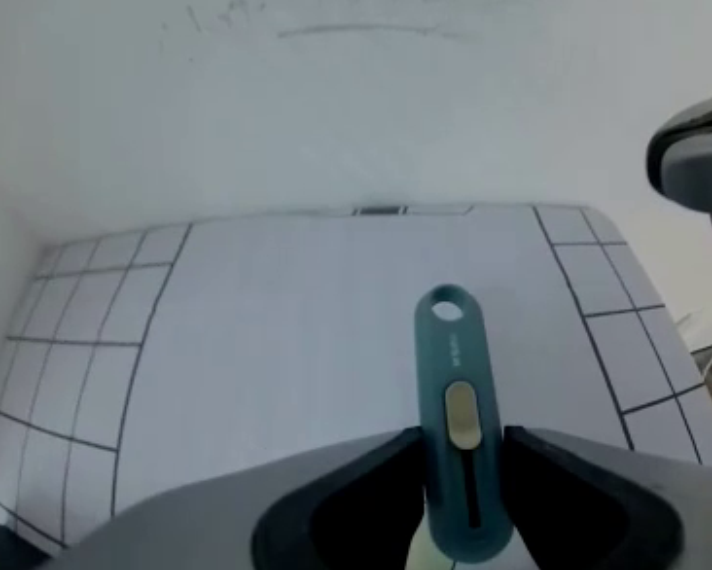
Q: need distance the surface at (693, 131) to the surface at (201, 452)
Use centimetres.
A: about 25.3 cm
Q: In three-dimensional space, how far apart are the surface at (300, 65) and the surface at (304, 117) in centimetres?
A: about 3.3 cm
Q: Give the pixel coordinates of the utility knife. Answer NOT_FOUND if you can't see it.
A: (450, 360)
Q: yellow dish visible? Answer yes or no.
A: no
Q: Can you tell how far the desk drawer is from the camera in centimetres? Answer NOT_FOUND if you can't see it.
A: NOT_FOUND
